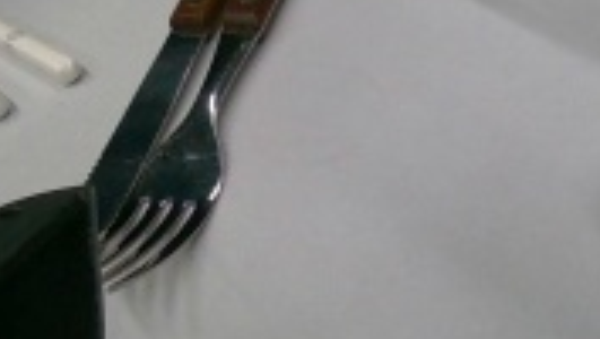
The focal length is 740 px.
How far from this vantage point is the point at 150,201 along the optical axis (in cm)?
19.4

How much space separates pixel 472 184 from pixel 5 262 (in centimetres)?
12.9

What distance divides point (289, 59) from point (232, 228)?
0.064m

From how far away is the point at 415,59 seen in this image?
215 millimetres

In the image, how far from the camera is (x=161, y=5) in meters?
0.259

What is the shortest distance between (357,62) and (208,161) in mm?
55

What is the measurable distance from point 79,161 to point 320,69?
0.243 ft

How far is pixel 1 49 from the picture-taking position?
26.1 cm

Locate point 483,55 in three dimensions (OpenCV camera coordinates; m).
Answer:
(0.054, -0.033, 0.211)

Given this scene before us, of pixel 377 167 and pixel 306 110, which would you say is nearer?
pixel 377 167

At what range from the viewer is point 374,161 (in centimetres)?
19.2

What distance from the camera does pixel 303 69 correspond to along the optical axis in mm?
222

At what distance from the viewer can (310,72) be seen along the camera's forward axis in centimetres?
22.1

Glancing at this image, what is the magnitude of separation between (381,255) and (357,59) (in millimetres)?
72

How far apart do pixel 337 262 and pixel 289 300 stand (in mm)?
14

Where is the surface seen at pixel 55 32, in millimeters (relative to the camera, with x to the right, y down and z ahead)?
(-83, -48, 261)

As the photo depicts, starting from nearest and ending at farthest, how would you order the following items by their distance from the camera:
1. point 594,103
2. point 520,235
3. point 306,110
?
point 520,235
point 594,103
point 306,110

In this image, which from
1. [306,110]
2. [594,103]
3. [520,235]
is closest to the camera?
[520,235]

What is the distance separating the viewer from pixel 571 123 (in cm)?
18.7

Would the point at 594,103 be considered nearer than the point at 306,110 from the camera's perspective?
Yes

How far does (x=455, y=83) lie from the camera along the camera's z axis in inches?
8.10

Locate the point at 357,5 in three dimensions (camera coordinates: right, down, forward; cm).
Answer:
(1.9, -5.3, 23.8)
